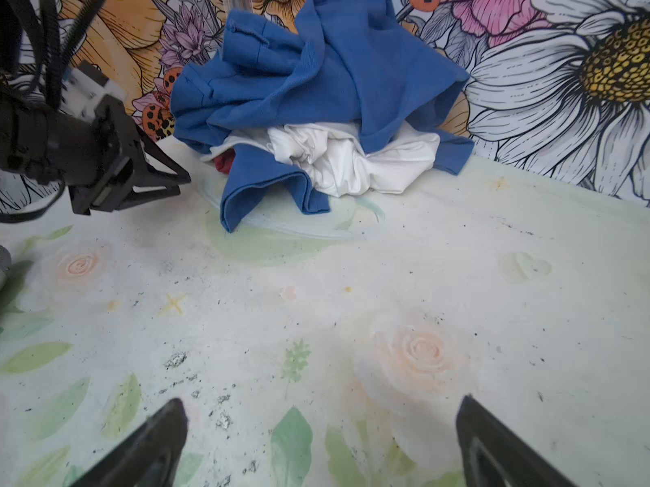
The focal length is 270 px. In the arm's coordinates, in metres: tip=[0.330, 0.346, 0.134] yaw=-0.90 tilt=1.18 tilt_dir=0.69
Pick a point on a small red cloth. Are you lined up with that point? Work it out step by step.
Small red cloth: at (221, 164)
Spot straight below the gripper: (329, 462)
Error right in the image ≈ -0.147 m
Error up in the image ≈ 0.334 m
Image right, in the arm's axes = (cos(yaw), sin(yaw)) = (cos(-0.90), sin(-0.90)) = (0.622, -0.783)
Image up, in the arm's axes = (-sin(yaw), cos(yaw)) = (0.783, 0.622)
Move = error right * image right + error up * image up = -0.147 * (0.622, -0.783) + 0.334 * (0.783, 0.622) = (0.170, 0.323) m
Target = tip + move = (0.330, 0.346) + (0.170, 0.323) = (0.500, 0.669) m
Distance to move = sqrt(0.170^2 + 0.323^2) = 0.365 m
Lined up (within 0.02 m)? 0.365 >= 0.02, so no
